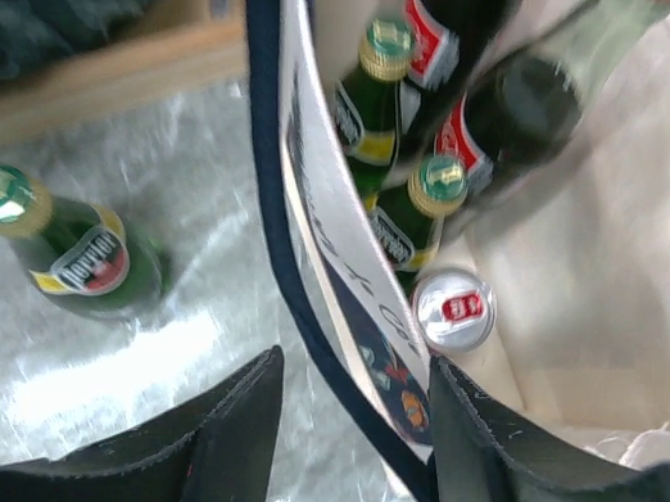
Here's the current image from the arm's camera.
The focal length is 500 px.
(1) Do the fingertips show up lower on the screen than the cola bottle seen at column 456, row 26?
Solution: Yes.
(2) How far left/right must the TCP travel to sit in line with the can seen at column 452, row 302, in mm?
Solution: Looks like 49 mm to the right.
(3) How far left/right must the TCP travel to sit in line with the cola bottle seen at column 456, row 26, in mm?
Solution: Looks like 47 mm to the right.
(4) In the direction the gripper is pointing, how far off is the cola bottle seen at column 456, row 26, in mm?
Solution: 209 mm from the fingertips.
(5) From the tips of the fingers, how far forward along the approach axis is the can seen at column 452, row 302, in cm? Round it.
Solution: Approximately 11 cm.
